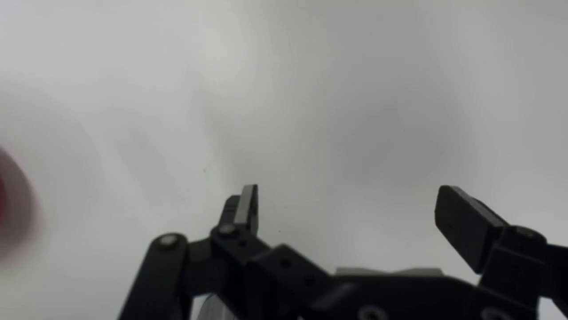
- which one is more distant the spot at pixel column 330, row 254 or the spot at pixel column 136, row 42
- The spot at pixel column 330, row 254.
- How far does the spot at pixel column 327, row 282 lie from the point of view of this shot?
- Approximately 8.5 cm.
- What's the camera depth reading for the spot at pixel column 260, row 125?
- Approximately 30.8 cm.
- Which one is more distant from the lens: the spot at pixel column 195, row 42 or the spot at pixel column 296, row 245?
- The spot at pixel column 296, row 245.
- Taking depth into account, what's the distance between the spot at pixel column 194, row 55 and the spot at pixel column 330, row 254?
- Approximately 24.4 cm.
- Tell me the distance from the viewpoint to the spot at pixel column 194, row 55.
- Approximately 28.6 cm.
